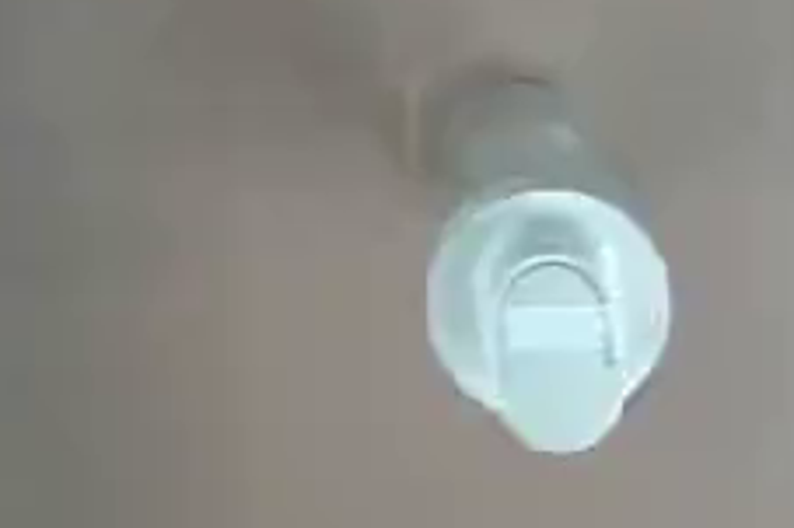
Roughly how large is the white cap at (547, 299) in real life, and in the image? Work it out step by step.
Actual span ≈ 5.9 cm
Opposite edges: (476, 401), (615, 204)
Span in the image = √((615 - 476)² + (401 - 204)²) = 241 px
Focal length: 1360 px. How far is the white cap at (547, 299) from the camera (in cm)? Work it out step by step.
Depth = focal length · actual span / span in the image = 1360 · 5.9 / 241 = 33.3 cm
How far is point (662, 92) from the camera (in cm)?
54.5
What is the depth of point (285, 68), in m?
0.549
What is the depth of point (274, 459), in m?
0.572
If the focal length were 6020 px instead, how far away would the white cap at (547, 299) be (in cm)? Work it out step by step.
Depth = focal length · actual span / span in the image = 6020 · 5.9 / 241 = 147.4 cm
